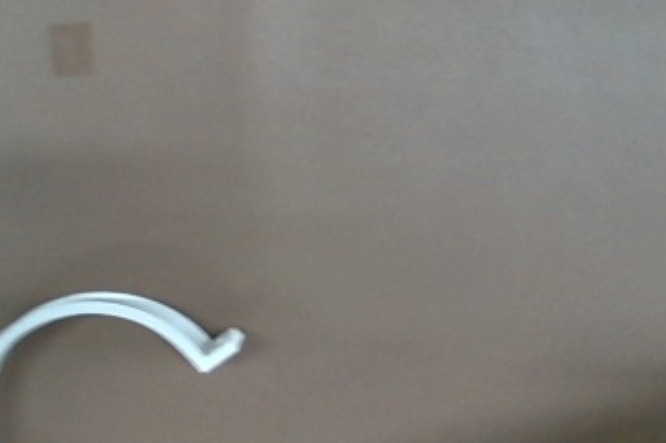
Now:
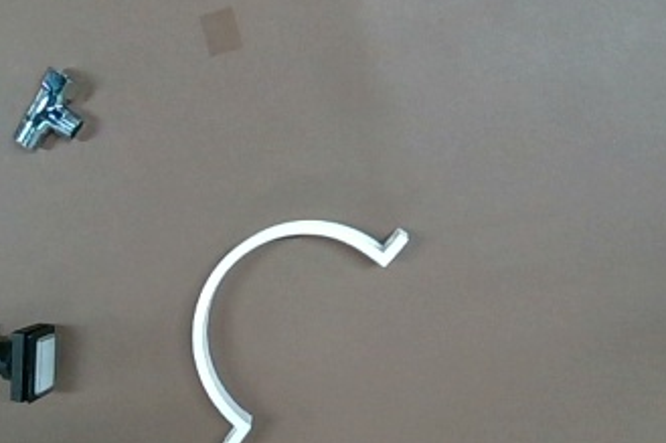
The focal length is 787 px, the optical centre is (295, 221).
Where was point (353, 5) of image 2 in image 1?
[237, 56]
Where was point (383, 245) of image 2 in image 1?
[210, 345]
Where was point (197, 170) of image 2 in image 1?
[10, 208]
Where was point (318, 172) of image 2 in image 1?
[154, 243]
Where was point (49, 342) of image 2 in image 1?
out of view
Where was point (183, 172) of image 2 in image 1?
out of view
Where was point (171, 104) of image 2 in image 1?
out of view
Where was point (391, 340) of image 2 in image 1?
out of view
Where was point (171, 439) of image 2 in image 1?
out of view
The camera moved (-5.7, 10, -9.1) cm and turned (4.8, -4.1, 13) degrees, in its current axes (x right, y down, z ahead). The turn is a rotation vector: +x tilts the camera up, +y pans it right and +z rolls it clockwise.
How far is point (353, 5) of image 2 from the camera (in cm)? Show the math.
Same point in image 1: (237, 56)
Lens distortion: small
Corrected for the turn = (237, 56) rotated by (-4.8, 4.1, -13) degrees = (266, 134)
Parallax in y = 134 - 5 = 129 px
Pixels from centre = 134 - 221 = -87 px
Depth = (focal length · move down - pixels from centre · move ahead) / parallax = (787 · 10 - (-87) · (-9.1)) / 129 = (7870 - 791.7) / 129 = 7078.3 / 129 = 54.9 cm
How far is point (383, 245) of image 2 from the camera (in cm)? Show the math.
Same point in image 1: (210, 345)
Lens distortion: small
Corrected for the turn = (210, 345) rotated by (-4.8, 4.1, -13) degrees = (303, 422)
Parallax in y = 422 - 245 = 177 px
Pixels from centre = 422 - 221 = 201 px
Depth = (focal length · move down - pixels from centre · move ahead) / parallax = (787 · 10 - 201 · (-9.1)) / 177 = (7870 - (-1829.1)) / 177 = 9699.1 / 177 = 54.8 cm
